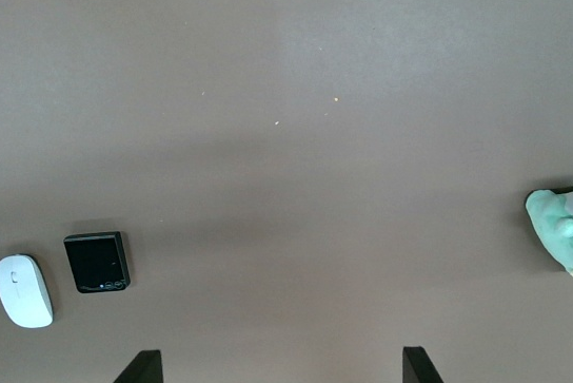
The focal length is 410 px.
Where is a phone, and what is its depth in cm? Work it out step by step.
Position in the image: (97, 263)
Edge pixels: (70, 267), (125, 257)
Size in pixels = √((125 − 70)² + (267 − 257)²) = 56 px
Real size ≈ 7.6 cm
Distance = focal length × real size ÷ size in pixels = 410 × 7.6 ÷ 56 = 55.6 cm
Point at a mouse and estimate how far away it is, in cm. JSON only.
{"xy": [23, 290], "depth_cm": 55.1}
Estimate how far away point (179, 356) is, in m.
0.610
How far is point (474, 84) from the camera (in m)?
0.509
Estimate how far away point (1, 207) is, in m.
0.543
